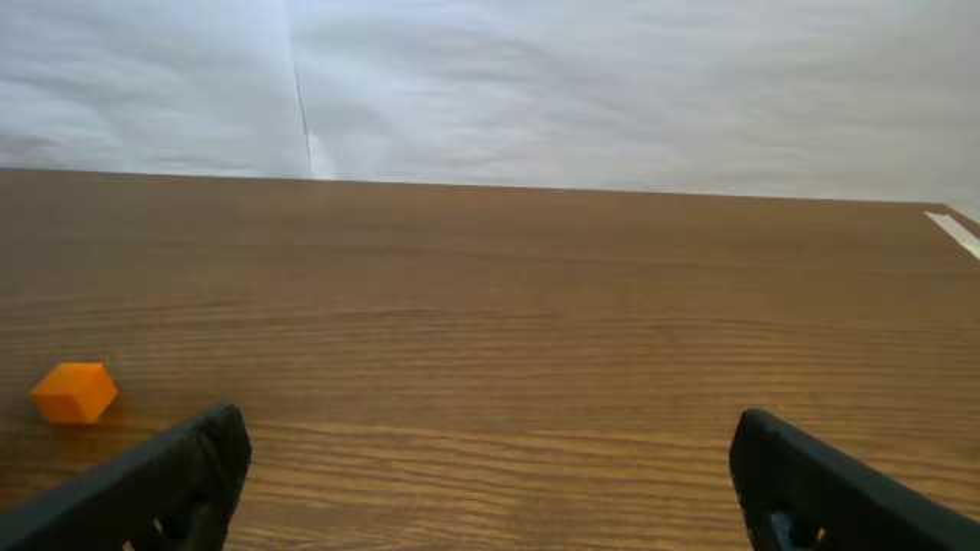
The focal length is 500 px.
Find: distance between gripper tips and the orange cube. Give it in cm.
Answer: 31.2
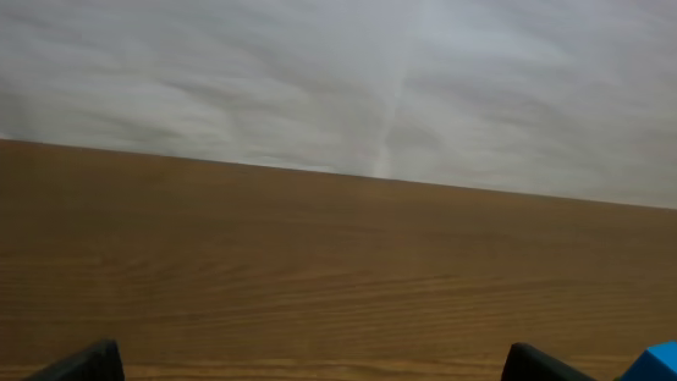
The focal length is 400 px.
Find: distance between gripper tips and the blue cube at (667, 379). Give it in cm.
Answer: 22.9
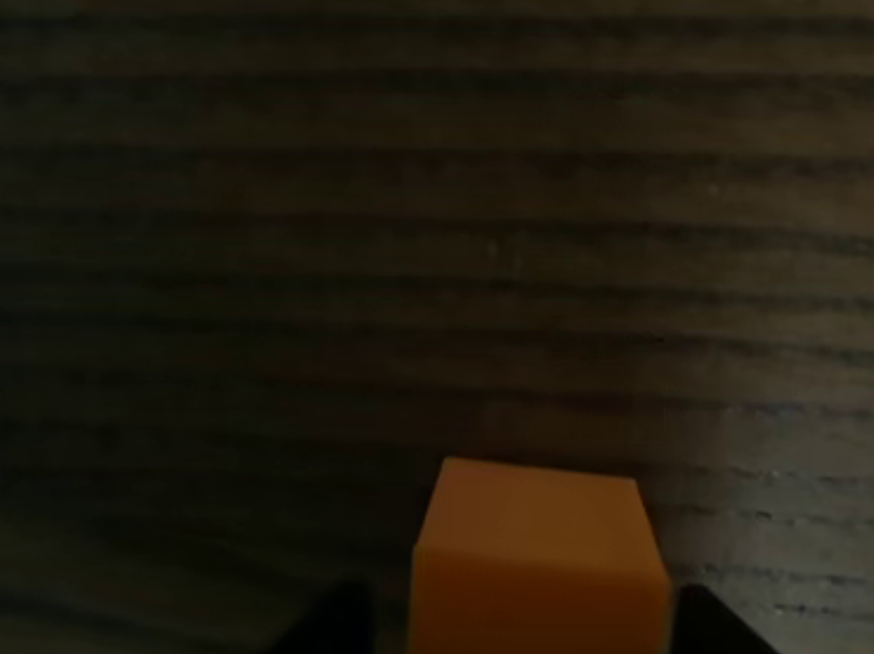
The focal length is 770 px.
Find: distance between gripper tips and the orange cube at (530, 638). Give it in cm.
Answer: 1.7
